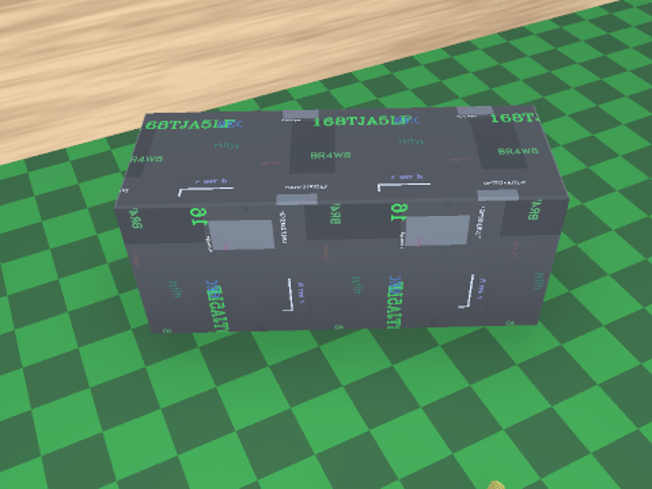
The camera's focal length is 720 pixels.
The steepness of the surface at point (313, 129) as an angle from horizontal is 0°.
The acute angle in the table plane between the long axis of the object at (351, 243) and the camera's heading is 88°.
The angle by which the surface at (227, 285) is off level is 90°.
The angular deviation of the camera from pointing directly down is 47°.
